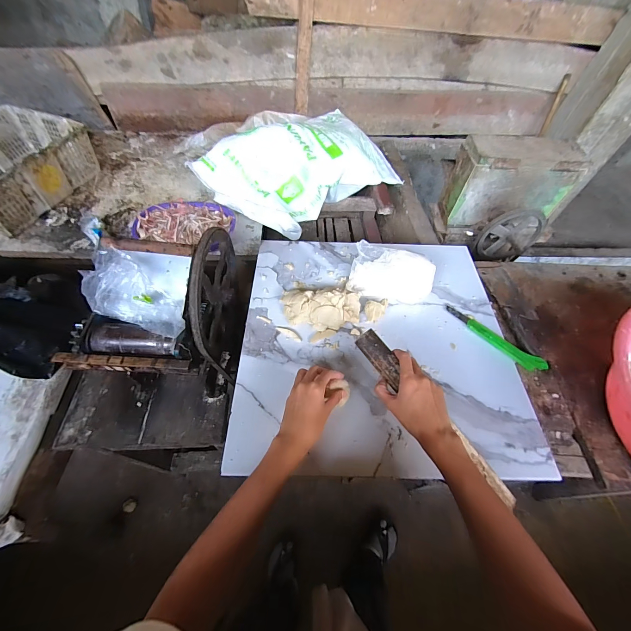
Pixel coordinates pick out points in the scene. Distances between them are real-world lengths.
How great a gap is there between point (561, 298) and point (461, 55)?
127.4 centimetres

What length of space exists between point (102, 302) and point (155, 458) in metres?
0.64

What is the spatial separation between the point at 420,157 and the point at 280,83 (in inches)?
30.38

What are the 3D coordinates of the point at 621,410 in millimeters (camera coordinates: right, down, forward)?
(458, 142, 442)

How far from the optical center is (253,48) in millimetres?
1192

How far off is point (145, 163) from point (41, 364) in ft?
2.94

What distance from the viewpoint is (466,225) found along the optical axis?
1.03 metres

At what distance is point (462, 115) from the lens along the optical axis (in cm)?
149.2

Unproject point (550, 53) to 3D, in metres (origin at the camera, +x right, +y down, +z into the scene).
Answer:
(1.047, -1.164, 1.315)

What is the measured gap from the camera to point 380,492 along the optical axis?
1.08 meters

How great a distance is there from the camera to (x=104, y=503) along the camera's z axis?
105.5 centimetres

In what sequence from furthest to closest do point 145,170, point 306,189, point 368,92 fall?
1. point 368,92
2. point 145,170
3. point 306,189

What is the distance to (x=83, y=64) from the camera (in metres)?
1.17

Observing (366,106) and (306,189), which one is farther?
(366,106)

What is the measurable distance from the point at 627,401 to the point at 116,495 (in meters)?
1.44

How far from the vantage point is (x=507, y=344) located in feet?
1.79

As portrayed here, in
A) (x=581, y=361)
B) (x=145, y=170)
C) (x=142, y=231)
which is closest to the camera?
(x=581, y=361)

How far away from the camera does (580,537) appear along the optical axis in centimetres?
115.3

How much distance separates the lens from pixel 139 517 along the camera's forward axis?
41.35 inches

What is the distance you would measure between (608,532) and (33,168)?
242.2 cm

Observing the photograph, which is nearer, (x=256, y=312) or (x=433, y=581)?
(x=256, y=312)

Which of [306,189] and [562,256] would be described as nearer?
[306,189]

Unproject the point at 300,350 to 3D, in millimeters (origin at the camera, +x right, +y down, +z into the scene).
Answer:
(-27, 64, 540)
